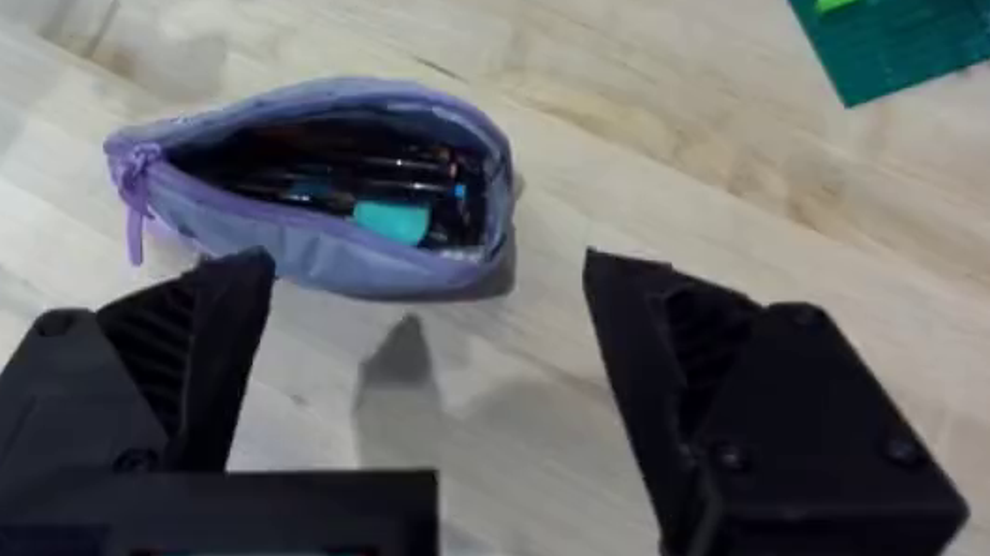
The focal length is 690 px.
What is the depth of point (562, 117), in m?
0.406
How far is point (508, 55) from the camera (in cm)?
41.7
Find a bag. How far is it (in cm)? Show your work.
Position in the image: (335, 257)
Opposite edges: (115, 181), (512, 192)
Apparent span = √((512 − 115)² + (192 − 181)²) = 397 px
Real span ≈ 19.1 cm
Distance from the camera = focal length × real span / apparent span = 690 × 19.1 / 397 = 33.2 cm
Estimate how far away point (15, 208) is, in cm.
42.5
